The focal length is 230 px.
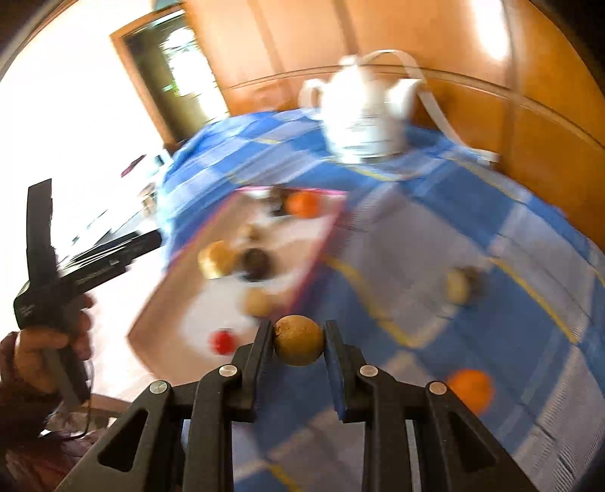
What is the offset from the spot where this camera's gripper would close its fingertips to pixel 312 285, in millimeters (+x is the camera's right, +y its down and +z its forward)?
(15, -14, 113)

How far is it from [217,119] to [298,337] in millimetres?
4412

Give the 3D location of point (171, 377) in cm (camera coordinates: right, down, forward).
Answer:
(-14.3, 12.8, 21.2)

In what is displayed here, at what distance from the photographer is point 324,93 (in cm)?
34.9

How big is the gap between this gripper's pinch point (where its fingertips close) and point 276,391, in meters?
0.090

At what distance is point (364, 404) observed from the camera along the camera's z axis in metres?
0.065

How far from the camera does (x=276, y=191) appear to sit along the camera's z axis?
30.9cm

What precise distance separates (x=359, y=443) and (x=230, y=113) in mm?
1727

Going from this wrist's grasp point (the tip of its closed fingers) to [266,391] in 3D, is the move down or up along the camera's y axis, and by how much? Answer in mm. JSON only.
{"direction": "down", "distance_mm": 76}

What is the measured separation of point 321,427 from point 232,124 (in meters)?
0.978

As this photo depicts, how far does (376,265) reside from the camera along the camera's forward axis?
9.04 inches

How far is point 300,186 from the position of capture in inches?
14.89

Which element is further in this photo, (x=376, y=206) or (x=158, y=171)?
(x=158, y=171)

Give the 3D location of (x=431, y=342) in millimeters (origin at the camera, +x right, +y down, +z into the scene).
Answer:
(121, 71, 178)

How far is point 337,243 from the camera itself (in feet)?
0.877

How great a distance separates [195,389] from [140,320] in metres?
0.253

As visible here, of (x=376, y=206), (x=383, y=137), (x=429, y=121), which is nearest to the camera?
(x=376, y=206)

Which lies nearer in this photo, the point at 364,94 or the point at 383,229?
the point at 383,229

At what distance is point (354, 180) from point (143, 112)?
275.6 centimetres

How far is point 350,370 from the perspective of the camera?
0.258ft

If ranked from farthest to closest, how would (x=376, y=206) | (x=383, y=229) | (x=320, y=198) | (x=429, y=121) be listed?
(x=429, y=121), (x=320, y=198), (x=376, y=206), (x=383, y=229)

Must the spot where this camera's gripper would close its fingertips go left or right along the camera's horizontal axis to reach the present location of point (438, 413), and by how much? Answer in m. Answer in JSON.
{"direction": "right", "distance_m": 0.043}

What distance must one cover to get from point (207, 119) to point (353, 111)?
166.46 inches

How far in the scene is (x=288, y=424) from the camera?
0.507 feet

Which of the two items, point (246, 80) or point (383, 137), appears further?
point (246, 80)

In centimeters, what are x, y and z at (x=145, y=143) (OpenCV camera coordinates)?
(-174.0, -137.3, 196.2)

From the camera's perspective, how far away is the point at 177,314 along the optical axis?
0.269 m
